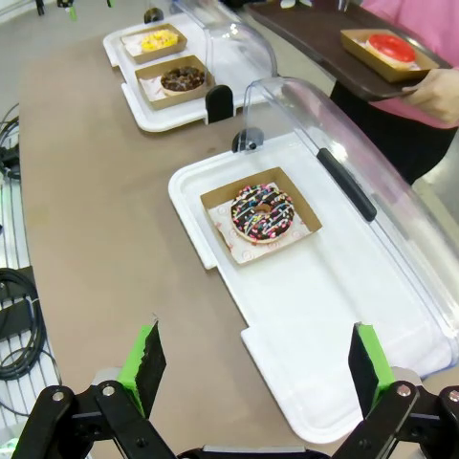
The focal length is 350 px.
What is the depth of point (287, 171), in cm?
58.2
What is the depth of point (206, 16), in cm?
52.1
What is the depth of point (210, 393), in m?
0.413
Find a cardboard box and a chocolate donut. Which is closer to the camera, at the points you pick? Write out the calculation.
Cardboard box: at (132, 40), depth: about 77.3 cm
Chocolate donut: at (262, 210), depth: about 50.3 cm
Depths: 50.3 < 77.3
Closer: chocolate donut
